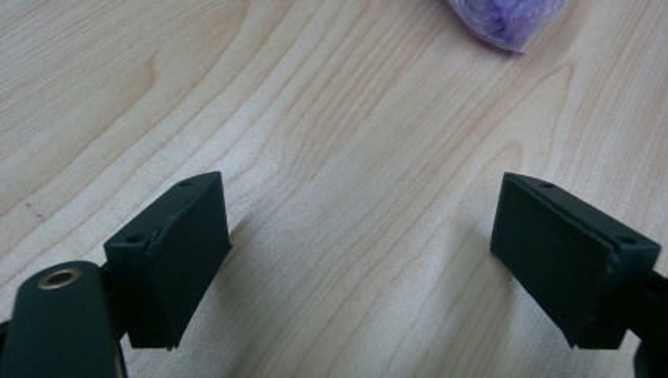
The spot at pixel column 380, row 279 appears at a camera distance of 0.098 m.
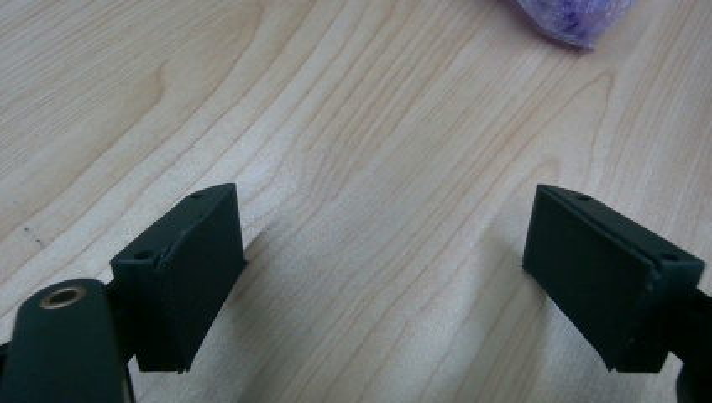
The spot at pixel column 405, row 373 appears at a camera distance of 0.089 m.
